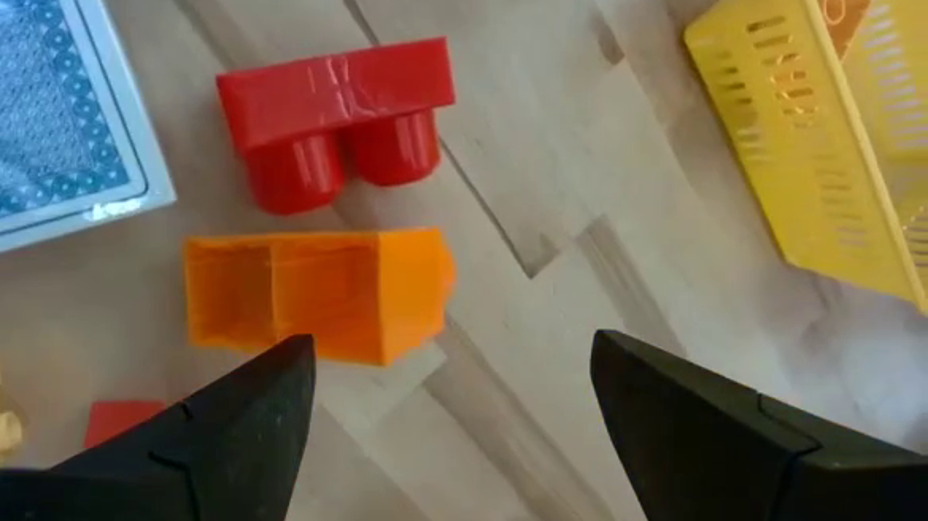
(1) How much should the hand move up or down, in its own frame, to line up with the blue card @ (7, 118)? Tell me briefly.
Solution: Go 4.7 centimetres up.
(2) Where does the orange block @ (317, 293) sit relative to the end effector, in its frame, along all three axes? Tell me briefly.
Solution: Move 3.5 centimetres left, 0.6 centimetres up and 2.4 centimetres forward.
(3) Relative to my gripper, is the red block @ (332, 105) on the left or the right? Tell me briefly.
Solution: Left, as far as I can tell.
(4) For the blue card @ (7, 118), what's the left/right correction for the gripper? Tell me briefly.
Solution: Should be 10.8 centimetres left.
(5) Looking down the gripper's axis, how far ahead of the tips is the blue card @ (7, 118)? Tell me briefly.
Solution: 3.1 centimetres more.
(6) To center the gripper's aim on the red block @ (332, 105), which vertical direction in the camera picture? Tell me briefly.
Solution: Should be up.
